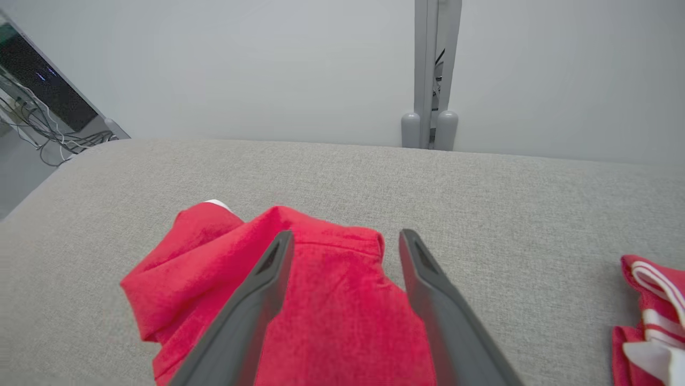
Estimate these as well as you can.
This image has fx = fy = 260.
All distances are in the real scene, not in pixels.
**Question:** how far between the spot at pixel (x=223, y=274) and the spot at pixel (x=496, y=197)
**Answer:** 20.9 centimetres

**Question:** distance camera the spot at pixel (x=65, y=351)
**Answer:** 20.9 centimetres

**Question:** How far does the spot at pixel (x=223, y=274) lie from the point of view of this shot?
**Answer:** 13.0 centimetres

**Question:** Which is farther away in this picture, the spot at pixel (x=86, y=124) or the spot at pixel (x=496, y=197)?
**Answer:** the spot at pixel (x=86, y=124)

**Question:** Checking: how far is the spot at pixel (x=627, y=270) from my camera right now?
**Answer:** 16.1 centimetres

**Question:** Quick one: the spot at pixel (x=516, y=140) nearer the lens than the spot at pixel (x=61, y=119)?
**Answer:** yes

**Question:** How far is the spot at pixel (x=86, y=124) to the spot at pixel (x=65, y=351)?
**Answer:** 163.5 centimetres

